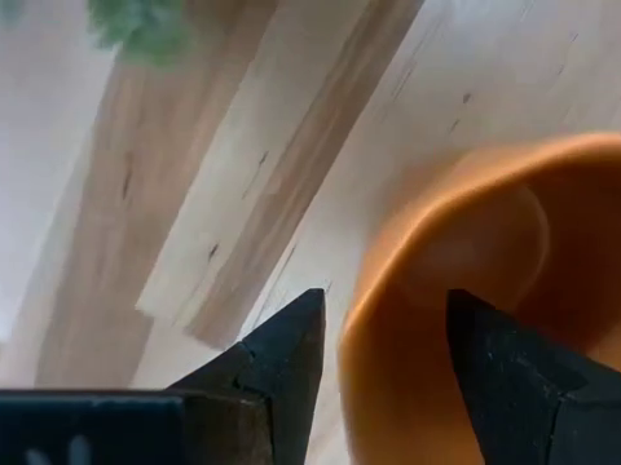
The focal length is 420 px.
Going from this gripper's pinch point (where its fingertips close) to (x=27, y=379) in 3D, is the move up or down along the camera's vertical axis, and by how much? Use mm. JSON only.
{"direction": "down", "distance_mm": 47}

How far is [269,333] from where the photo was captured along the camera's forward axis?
0.08 m

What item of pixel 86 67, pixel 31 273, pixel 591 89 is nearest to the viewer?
pixel 591 89

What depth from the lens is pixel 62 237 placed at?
18.1 centimetres

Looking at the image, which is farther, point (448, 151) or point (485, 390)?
point (448, 151)

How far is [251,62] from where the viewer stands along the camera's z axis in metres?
0.15

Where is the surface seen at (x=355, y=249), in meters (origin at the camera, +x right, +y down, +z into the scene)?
(0.018, 0.007, 0.166)

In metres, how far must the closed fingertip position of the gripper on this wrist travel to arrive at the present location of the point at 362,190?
0.06

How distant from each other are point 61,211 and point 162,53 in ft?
0.25

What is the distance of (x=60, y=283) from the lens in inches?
7.38

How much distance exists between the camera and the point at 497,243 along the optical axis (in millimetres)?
153

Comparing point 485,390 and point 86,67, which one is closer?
point 485,390

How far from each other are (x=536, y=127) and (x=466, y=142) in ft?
0.08

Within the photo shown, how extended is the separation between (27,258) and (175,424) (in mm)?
184

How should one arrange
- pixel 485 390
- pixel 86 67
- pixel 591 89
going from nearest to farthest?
1. pixel 485 390
2. pixel 591 89
3. pixel 86 67

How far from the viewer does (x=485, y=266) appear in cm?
15.6

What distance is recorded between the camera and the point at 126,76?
16.0 cm

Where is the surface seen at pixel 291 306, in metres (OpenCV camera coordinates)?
(-0.004, 0.016, 0.093)

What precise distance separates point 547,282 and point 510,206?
3.3cm

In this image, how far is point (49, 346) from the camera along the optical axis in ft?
0.65

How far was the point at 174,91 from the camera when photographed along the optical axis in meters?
0.16

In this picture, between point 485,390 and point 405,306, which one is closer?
point 485,390

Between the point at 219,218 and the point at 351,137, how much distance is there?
6.1 centimetres

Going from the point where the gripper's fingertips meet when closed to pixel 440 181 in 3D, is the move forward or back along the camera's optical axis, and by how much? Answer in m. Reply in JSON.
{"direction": "forward", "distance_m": 0.043}

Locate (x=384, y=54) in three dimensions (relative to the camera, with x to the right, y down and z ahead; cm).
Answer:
(2.7, -6.3, 14.6)

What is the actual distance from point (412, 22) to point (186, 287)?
5.29 inches

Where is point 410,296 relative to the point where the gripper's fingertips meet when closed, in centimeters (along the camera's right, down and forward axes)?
(1.8, 0.5, 5.5)
